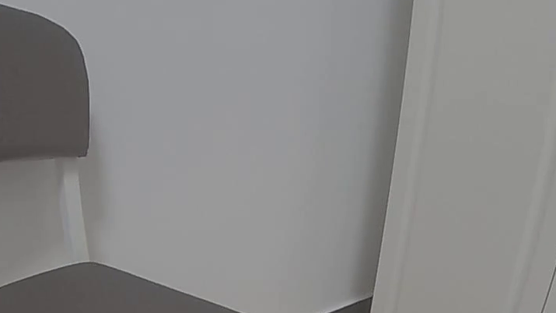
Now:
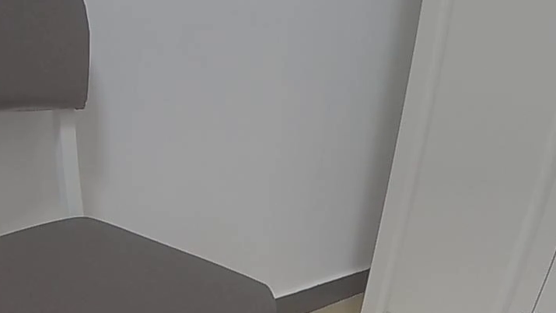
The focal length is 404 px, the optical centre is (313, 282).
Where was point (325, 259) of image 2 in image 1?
[327, 291]
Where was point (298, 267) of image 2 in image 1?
[301, 302]
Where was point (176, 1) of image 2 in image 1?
[171, 46]
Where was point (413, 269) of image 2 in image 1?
[415, 297]
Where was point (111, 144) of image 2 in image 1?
[113, 188]
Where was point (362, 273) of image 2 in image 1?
[364, 302]
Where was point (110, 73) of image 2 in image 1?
[110, 119]
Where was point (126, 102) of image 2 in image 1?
[126, 146]
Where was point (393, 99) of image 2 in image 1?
[386, 128]
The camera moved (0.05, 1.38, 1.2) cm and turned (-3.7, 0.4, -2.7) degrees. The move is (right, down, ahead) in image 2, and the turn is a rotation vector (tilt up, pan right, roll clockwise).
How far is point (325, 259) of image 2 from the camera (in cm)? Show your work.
Same point in image 1: (327, 291)
Lens distortion: small
Corrected for the turn = (327, 291) rotated by (3.7, -0.4, 2.7) degrees = (324, 265)
Disparity in y = 265 - 259 = 6 px, too small to triangulate
Depth by eye ~ 122.0 cm
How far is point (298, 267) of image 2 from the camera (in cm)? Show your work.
Same point in image 1: (301, 302)
Lens distortion: small
Corrected for the turn = (301, 302) rotated by (3.7, -0.4, 2.7) degrees = (298, 275)
Disparity in y = 275 - 267 = 8 px, too small to triangulate
Depth by eye ~ 114.9 cm
